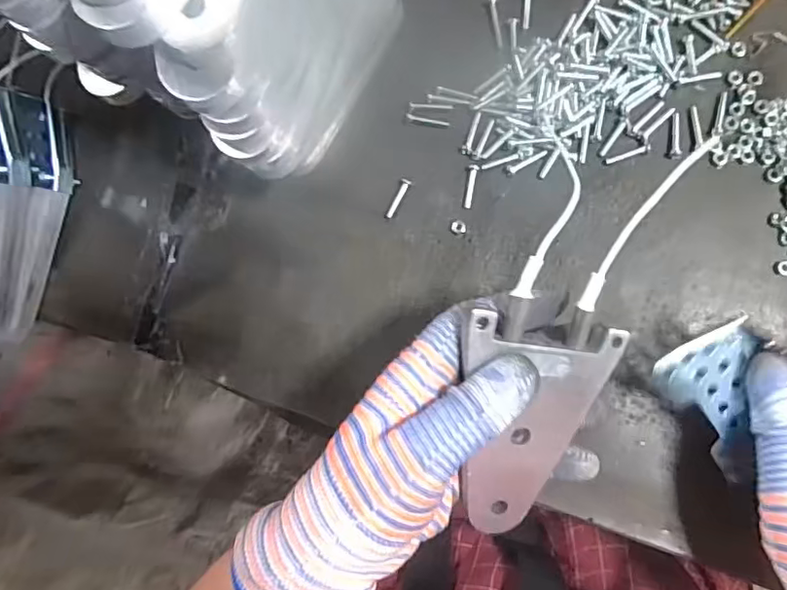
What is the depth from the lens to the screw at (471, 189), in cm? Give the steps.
Opposite edges: (474, 164), (468, 209)
Real span parallel to the image plane ≈ 2.4 cm
Span in the image = sqrt((474 - 468)^2 + (209 - 164)^2) = 45 px
Focal length ≈ 560 px
Depth = focal length * real span / span in the image = 560 * 2.4 / 45 = 29.9 cm
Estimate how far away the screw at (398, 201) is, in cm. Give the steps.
Opposite edges: (407, 179), (386, 218)
Real span parallel to the image plane ≈ 2.4 cm
Span in the image = sqrt((407 - 386)^2 + (218 - 179)^2) = 44 px
Depth = focal length * real span / span in the image = 560 * 2.4 / 44 = 30.5 cm
